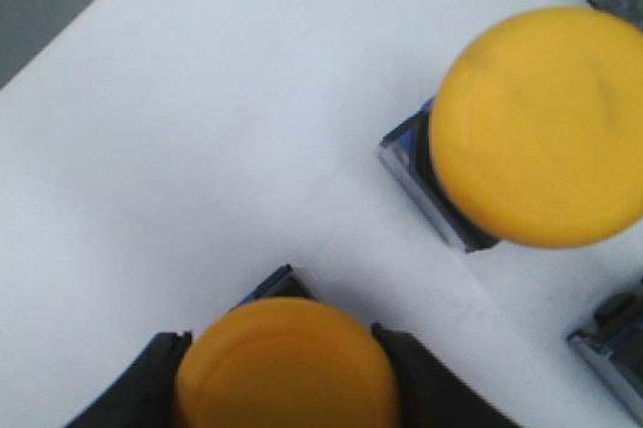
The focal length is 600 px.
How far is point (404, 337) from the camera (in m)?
0.12
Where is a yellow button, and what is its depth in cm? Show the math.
Position in the image: (549, 117)
Edge pixels: (548, 9), (548, 246)
Apparent size = 246 − 9 = 237 px
Actual size ≈ 3.7 cm
Depth = focal length × actual size / apparent size = 600 × 3.7 / 237 = 9.4 cm
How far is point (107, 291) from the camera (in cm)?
17.3
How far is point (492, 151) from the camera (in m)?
0.09
